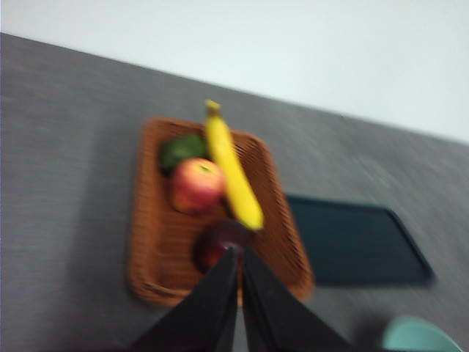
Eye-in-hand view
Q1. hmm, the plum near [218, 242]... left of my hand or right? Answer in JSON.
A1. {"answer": "left"}

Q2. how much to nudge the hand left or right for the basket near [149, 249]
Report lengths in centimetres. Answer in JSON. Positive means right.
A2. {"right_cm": -9.6}

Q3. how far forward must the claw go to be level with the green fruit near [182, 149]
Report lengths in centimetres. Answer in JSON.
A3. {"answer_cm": 33.4}

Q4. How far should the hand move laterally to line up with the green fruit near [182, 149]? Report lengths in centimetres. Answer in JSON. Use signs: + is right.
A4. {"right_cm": -7.9}

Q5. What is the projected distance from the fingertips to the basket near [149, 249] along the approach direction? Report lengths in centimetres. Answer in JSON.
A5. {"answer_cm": 19.6}

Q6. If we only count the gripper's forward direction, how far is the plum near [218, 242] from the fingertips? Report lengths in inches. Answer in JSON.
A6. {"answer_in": 7.9}

